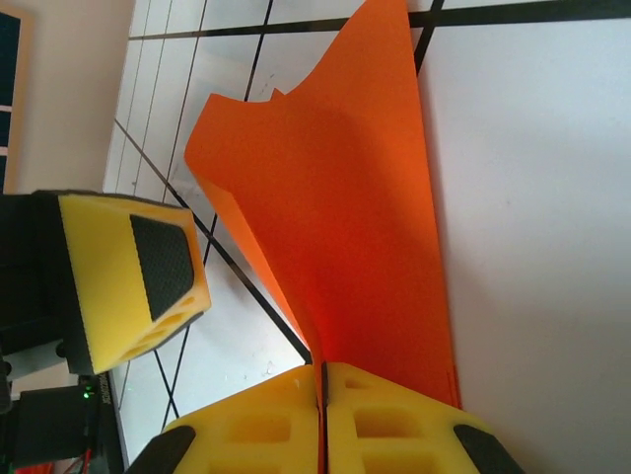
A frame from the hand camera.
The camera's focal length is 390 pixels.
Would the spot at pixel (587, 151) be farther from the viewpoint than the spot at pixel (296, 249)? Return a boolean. False
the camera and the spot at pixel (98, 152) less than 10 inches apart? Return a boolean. False
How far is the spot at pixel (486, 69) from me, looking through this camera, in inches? 3.2 inches
